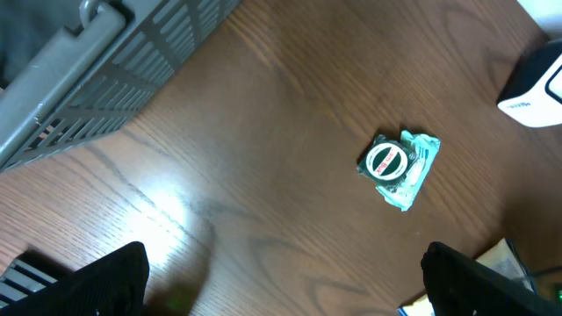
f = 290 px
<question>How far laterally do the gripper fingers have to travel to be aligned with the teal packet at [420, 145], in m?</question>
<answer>My estimate is 0.204 meters to the right.</answer>
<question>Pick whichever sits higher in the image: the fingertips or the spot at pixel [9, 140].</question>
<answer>In the image, the spot at pixel [9, 140] appears higher than the fingertips.</answer>
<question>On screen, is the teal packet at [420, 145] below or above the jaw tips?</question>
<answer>In the 2D image, the teal packet at [420, 145] is above the jaw tips.</answer>
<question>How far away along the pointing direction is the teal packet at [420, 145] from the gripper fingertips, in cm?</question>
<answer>That'd be 31.8 centimeters.</answer>
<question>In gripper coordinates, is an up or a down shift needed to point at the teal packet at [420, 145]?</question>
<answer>Move the gripper down.</answer>
